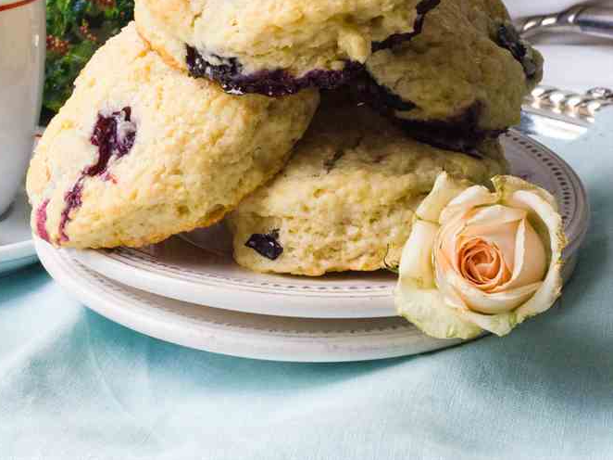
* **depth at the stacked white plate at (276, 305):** 41.8cm
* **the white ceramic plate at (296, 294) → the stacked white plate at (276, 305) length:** 0.6cm
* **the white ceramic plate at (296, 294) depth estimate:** 41.8cm
